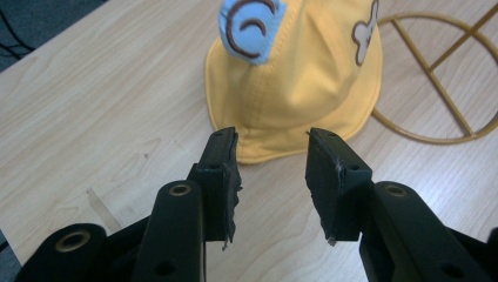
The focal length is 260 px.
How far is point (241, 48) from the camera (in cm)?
16.2
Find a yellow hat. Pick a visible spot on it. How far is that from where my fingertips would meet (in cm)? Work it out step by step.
Where the fingertips would meet: pixel (271, 145), depth ≈ 11.2 cm
Yellow hat: pixel (295, 59), depth ≈ 18.0 cm
Ahead = object depth - fingertip depth = 18.0 - 11.2 = 6.8 cm
Right of the fingertips ≈ 2.3 cm
Down from the fingertips ≈ -6.0 cm
Straight-line distance = √(ahead² + right² + down²) = √(6.8² + 2.3² + (-6.0)²) = 9.4 cm
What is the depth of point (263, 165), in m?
0.248
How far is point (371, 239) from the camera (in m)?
0.071
